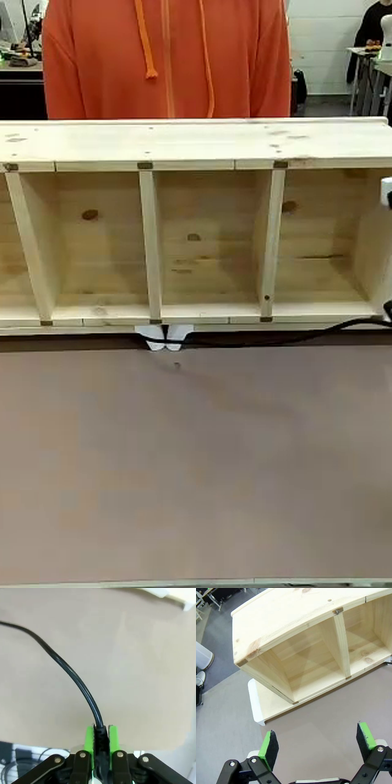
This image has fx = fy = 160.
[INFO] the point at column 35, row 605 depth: 34.3 centimetres
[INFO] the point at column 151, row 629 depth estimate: 38.2 centimetres
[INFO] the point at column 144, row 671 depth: 38.5 centimetres
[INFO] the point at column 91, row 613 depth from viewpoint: 36.2 centimetres
